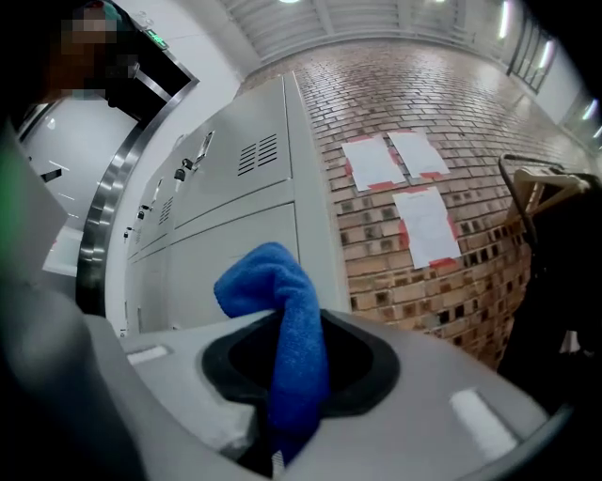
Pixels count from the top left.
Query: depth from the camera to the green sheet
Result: green sheet not found
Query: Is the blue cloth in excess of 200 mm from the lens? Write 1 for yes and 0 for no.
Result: 0
